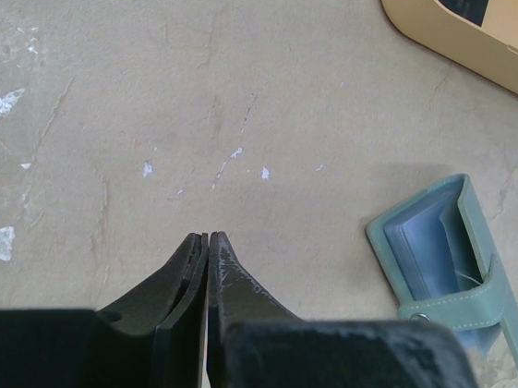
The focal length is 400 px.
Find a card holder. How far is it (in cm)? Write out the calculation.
Position in the image: (431, 237)
Edge pixels: (398, 309), (504, 269)
Span in pixels = √((504 − 398)² + (309 − 269)²) = 113 px
True span ≈ 6.4 cm
Depth = focal length × true span ÷ span in pixels = 400 × 6.4 ÷ 113 = 22.7 cm
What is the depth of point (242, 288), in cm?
8.9
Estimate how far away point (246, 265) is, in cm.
23.7
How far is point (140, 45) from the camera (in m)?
0.231
